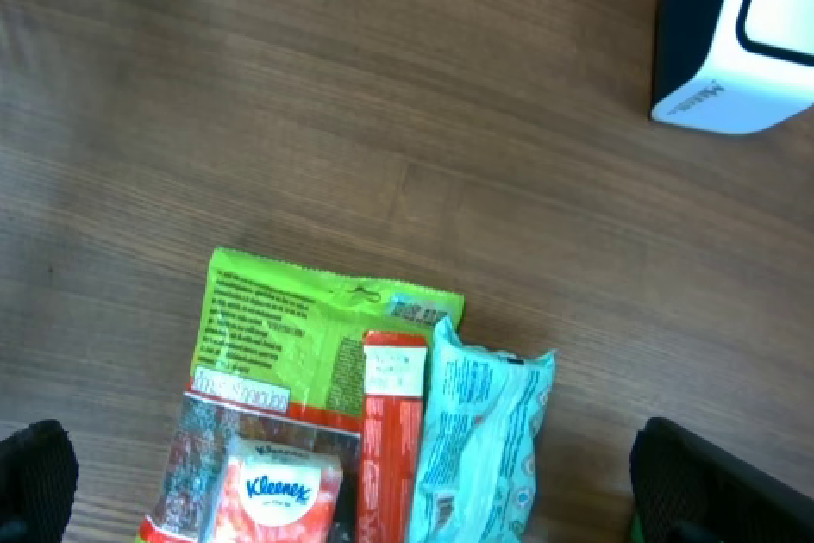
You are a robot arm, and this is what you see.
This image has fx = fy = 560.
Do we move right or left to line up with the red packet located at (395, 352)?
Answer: Right.
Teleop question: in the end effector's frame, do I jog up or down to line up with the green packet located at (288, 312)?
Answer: Down.
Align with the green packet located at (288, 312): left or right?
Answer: Left.
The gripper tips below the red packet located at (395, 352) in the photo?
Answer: Yes.
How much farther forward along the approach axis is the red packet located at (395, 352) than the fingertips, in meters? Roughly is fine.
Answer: About 0.17 m.
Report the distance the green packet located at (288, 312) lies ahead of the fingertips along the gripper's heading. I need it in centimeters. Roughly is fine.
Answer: About 17 cm.
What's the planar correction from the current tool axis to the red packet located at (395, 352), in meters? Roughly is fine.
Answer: Right: 0.02 m, down: 0.10 m.
